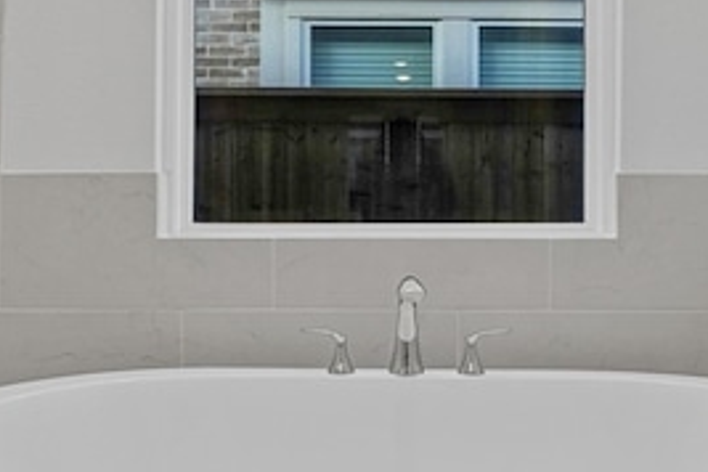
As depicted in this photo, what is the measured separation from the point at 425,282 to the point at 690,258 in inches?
20.9

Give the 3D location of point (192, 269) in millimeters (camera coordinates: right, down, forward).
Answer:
(-317, 65, 2013)

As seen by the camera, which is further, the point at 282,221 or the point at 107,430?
the point at 282,221

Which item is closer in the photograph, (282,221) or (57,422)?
(57,422)

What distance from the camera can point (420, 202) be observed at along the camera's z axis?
85.8 inches

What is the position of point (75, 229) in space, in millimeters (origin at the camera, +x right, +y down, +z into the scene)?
(-548, -14, 2027)

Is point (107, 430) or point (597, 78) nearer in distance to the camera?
point (107, 430)

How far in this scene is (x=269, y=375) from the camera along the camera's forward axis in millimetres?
1814

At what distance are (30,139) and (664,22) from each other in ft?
4.22

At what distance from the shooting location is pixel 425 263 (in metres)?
2.00

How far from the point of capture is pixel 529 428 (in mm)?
1782

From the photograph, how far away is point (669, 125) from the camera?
1998 mm

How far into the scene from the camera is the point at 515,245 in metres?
2.00

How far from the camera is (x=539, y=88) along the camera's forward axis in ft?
7.13

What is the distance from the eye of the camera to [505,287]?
200 centimetres

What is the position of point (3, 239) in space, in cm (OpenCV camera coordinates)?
(-69, 1, 203)

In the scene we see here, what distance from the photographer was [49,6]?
2029 millimetres

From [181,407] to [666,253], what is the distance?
0.98m

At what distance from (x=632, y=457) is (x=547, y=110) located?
79cm

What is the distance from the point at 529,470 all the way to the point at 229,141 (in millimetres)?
942

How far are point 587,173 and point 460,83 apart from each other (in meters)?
0.34
